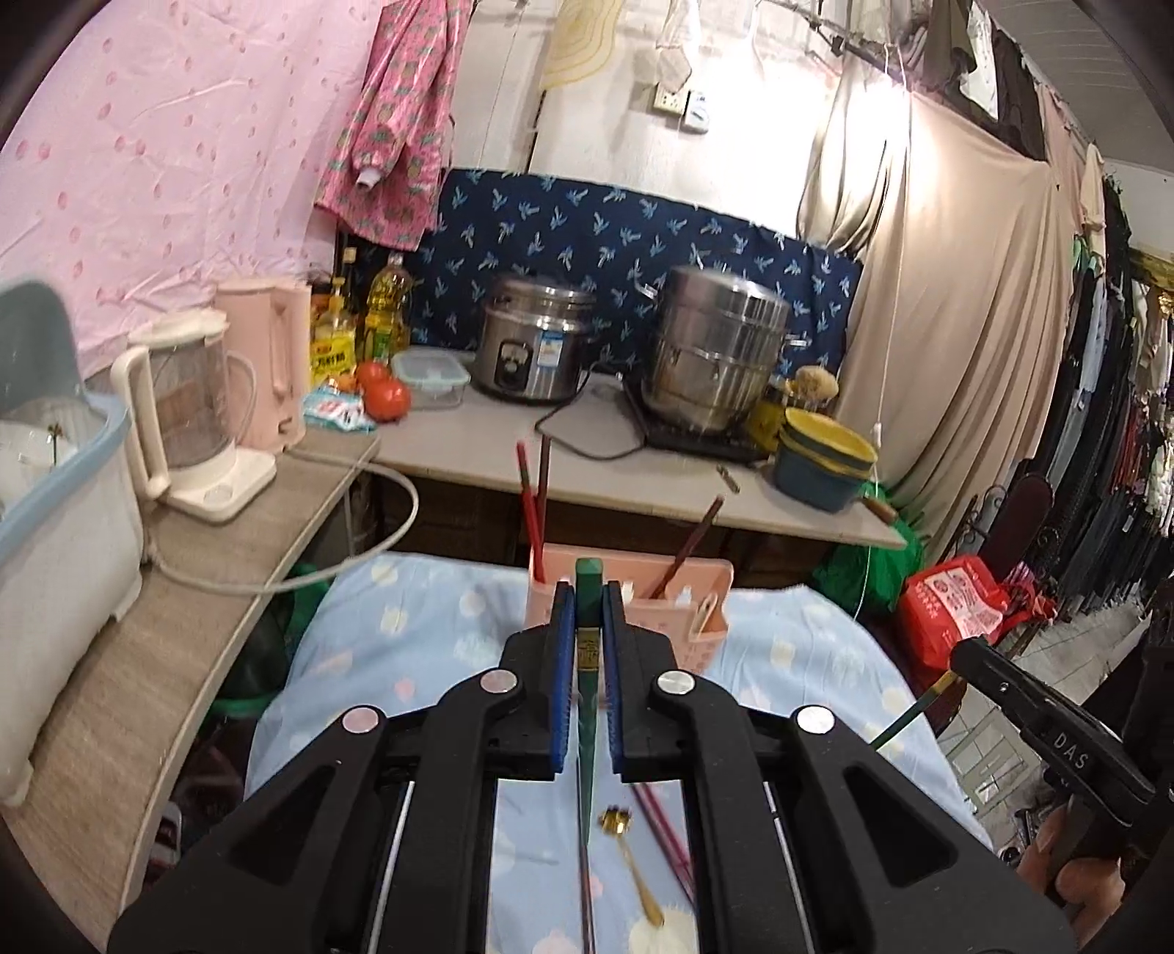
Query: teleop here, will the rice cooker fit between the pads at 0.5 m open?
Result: yes
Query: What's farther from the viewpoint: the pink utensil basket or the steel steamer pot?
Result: steel steamer pot
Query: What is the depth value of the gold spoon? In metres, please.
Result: 0.264
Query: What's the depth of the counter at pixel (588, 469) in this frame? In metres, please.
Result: 0.771
